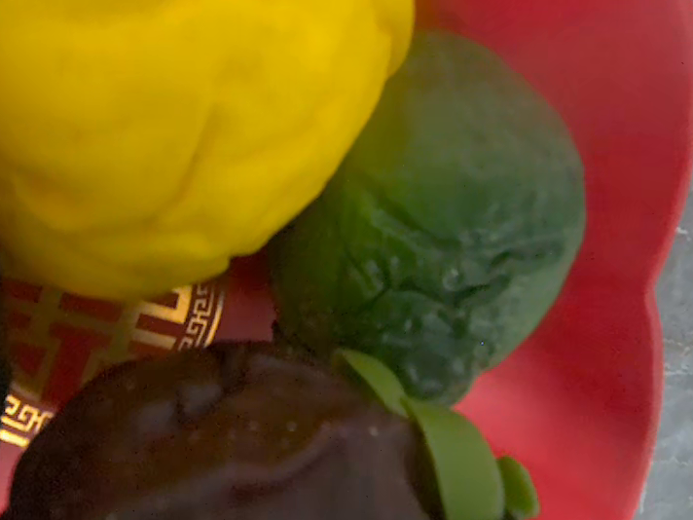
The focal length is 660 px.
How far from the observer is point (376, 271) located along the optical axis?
0.110m

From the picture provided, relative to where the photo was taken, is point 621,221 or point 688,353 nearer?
point 621,221

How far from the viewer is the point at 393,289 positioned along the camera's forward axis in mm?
112

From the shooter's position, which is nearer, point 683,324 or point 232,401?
point 232,401

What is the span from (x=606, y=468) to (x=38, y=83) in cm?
16.2

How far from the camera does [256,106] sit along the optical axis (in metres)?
0.073

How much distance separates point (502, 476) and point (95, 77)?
7.5 centimetres

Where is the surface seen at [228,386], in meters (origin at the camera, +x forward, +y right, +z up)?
(0.080, -0.015, -0.014)

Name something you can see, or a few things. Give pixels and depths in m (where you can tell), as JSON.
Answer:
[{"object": "yellow lemon", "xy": [145, 19], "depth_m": 0.061}, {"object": "green leaf", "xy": [463, 479]}, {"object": "bumpy green ball", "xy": [437, 224], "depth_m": 0.109}]

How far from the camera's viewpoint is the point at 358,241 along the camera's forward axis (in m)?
0.109

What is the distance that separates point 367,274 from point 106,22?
0.203ft

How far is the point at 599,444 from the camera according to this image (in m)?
0.177

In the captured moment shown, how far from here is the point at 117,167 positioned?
0.219 feet

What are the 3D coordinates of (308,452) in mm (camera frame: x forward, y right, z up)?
(74, -5, -19)

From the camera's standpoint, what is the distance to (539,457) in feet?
0.586

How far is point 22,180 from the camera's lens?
67mm

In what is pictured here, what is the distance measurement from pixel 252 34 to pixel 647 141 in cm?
11.1

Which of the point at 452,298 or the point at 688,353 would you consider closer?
the point at 452,298
